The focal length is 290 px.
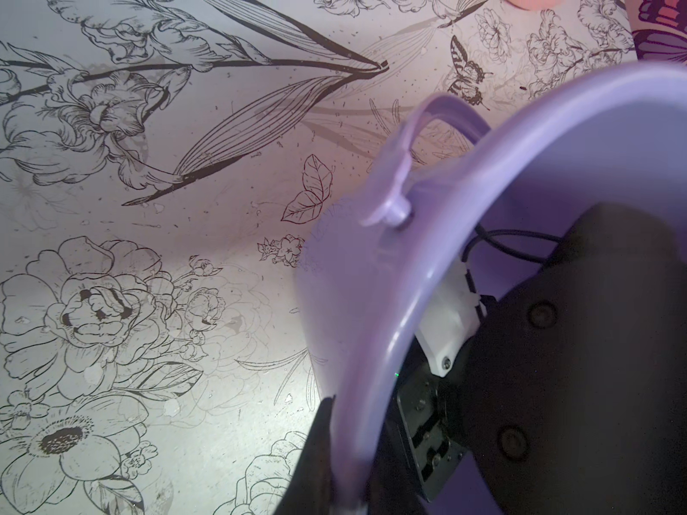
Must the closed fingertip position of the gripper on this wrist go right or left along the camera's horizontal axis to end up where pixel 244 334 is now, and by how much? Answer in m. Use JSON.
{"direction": "left", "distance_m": 0.084}

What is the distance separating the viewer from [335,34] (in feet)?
0.935

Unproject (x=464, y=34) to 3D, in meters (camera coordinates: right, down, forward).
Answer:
(0.145, -0.250, 0.337)

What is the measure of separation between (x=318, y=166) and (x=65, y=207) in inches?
7.56

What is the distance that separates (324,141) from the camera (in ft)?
0.901

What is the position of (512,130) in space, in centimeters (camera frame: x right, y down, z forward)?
(3.7, -2.6, 6.1)

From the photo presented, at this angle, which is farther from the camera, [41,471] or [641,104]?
[41,471]

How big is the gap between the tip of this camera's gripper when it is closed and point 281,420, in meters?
0.180

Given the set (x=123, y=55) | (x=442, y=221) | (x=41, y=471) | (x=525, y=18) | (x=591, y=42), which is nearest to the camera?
(x=442, y=221)

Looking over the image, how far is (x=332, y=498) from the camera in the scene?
2.64 inches

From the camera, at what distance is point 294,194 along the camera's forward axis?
263mm

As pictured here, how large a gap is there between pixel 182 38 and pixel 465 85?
0.960 feet

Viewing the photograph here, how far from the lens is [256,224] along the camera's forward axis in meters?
0.251

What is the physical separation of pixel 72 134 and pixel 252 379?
0.220 m

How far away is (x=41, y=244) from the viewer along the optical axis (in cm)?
20.8

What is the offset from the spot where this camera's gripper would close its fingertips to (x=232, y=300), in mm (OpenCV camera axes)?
(-95, -16, 146)

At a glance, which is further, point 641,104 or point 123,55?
point 123,55

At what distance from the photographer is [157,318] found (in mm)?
226

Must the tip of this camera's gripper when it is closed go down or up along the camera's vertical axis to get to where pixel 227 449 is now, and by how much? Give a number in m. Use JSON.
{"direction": "down", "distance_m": 0.094}

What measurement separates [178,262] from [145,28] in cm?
18.1

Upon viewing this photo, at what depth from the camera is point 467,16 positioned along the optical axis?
0.340 meters

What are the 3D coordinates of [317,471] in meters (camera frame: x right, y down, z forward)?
(-0.006, 0.046, 0.068)

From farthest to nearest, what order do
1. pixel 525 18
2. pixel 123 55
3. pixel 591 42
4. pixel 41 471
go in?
pixel 591 42, pixel 525 18, pixel 123 55, pixel 41 471

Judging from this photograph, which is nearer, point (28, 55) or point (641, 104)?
point (641, 104)

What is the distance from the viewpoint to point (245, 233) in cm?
24.8

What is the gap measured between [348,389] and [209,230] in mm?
213

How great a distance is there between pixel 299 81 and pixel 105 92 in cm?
15.3
